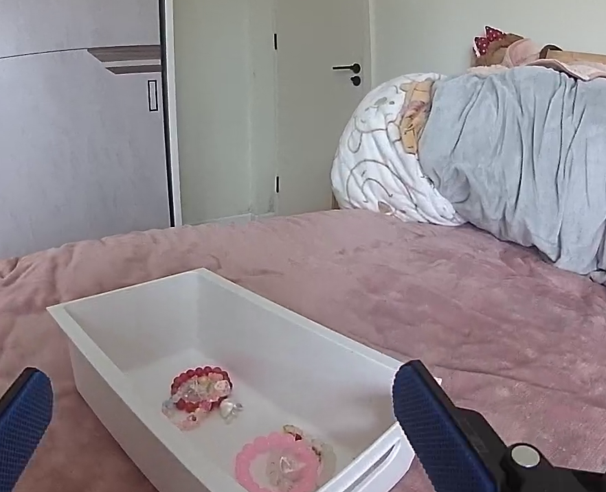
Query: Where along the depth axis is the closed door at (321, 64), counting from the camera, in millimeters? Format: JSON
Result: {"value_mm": 2223}
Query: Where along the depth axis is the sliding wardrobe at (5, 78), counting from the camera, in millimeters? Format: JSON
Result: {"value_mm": 1282}
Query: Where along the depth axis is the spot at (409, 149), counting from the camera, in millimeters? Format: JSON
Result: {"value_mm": 939}
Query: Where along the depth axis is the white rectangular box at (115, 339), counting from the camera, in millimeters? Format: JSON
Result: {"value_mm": 396}
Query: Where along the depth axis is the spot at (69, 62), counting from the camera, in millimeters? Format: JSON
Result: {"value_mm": 1424}
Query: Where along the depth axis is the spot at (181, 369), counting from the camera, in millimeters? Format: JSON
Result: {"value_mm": 434}
